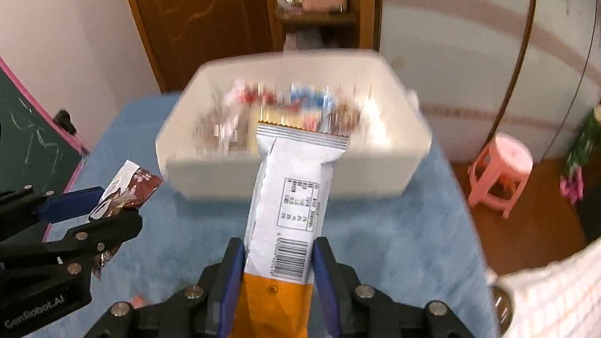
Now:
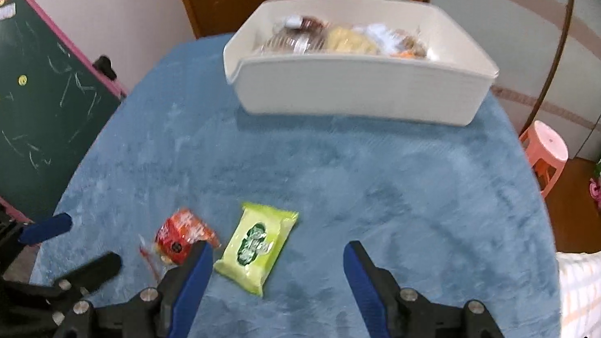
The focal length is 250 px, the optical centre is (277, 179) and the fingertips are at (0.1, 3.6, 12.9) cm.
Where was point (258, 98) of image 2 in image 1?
[192, 188]
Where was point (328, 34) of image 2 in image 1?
[254, 121]
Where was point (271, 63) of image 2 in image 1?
[196, 163]
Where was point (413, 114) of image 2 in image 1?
[341, 193]
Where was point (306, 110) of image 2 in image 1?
[238, 196]
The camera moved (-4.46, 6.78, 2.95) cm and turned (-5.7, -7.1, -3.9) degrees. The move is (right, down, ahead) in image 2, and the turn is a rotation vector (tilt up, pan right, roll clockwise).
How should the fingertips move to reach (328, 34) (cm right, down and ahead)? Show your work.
Same point in image 1: (254, 121)
Lens distortion: too large to triangulate
Estimated depth ≈ 24.8 cm
Right of the camera ≈ 5.8 cm
Down from the camera ≈ -16.6 cm
From the fingertips = (right, down, depth) - fingertips = (5.8, -16.6, 24.8) - (0.1, 3.6, 12.9) = (5.7, -20.2, 11.9) cm
Would the fingertips close on that exact spot? no
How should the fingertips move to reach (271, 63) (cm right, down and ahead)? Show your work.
Same point in image 1: (196, 163)
Lens distortion: too large to triangulate
Estimated depth ≈ 22.7 cm
Right of the camera ≈ -0.6 cm
Down from the camera ≈ -11.4 cm
From the fingertips = (right, down, depth) - fingertips = (-0.6, -11.4, 22.7) - (0.1, 3.6, 12.9) = (-0.7, -15.0, 9.8) cm
Would the fingertips close on that exact spot? no
